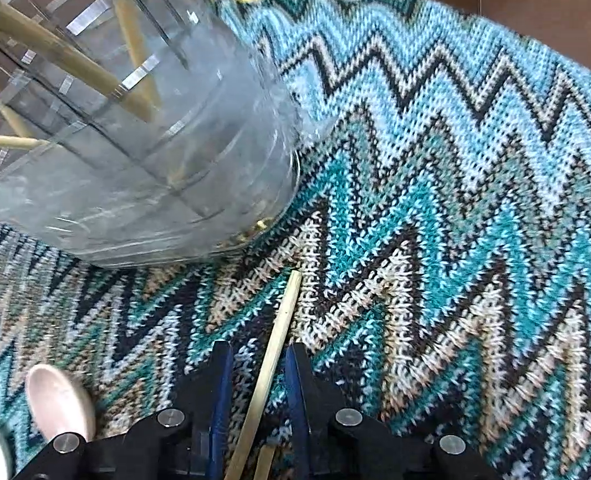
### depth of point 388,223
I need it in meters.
0.14

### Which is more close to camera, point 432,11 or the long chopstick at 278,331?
long chopstick at 278,331

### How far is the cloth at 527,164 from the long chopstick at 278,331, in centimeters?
14

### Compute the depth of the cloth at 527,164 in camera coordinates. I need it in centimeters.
13

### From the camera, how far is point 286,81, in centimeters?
19

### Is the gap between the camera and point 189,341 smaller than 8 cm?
no

